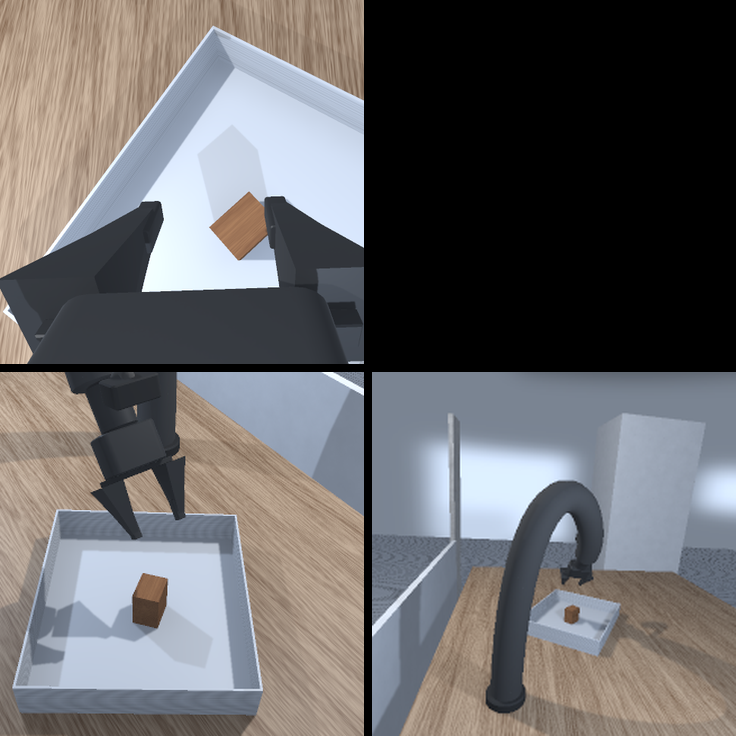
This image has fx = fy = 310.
the tray at pixel x=292, y=153 depth from viewpoint: 290 mm
the block at pixel x=242, y=226 depth from viewpoint: 235 mm
point x=55, y=2 depth from viewpoint: 406 mm
point x=191, y=248 depth from viewpoint: 291 mm
point x=249, y=92 depth from viewpoint: 316 mm
point x=173, y=206 depth from viewpoint: 305 mm
the block at pixel x=242, y=226 → the tray at pixel x=292, y=153 length: 104 mm
point x=31, y=220 distance from lens: 339 mm
